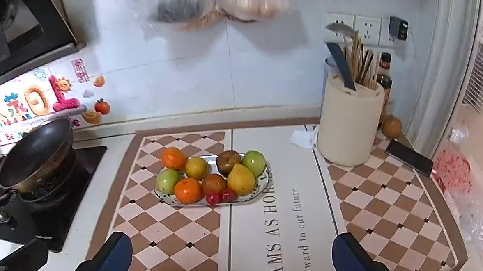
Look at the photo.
If the camera had to dodge the phone, which way should it dodge, right or left? Answer: left
In a photo editor, should I drag the phone left or right to bring it horizontally closer to the yellow pear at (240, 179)? Answer: left
